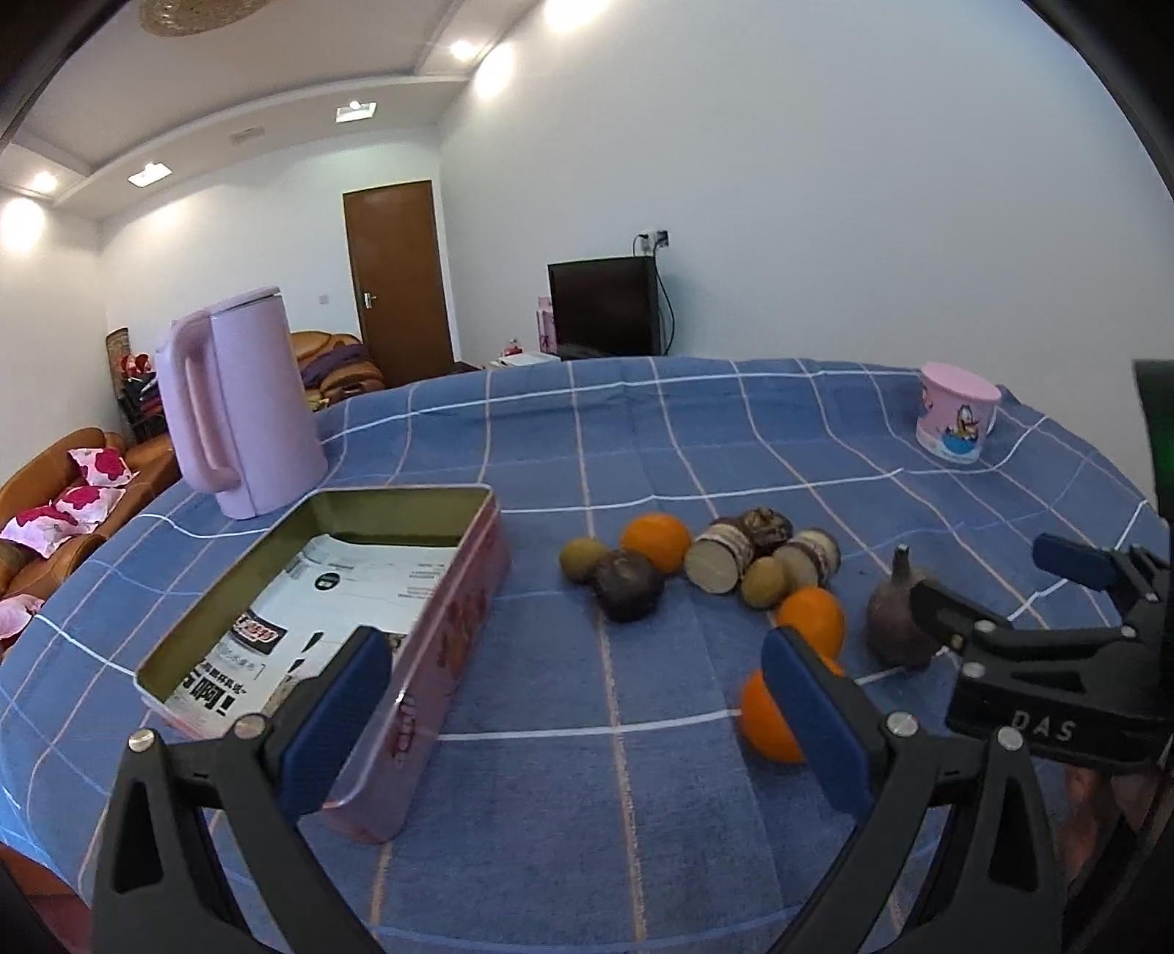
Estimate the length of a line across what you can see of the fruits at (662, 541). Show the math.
Physical span ≈ 3.5 cm
Endpoints: (630, 521), (684, 555)
Apparent span = sqrt((684 - 630)^2 + (555 - 521)^2) = 64 px
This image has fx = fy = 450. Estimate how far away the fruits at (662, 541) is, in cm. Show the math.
Distance from the camera = focal length * physical span / apparent span = 450 * 3.5 / 64 = 24.6 cm
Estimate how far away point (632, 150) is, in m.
1.431
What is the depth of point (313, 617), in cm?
23.2
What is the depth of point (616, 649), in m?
0.205
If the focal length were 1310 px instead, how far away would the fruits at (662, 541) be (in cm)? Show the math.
Distance from the camera = focal length * physical span / apparent span = 1310 * 3.5 / 64 = 71.6 cm
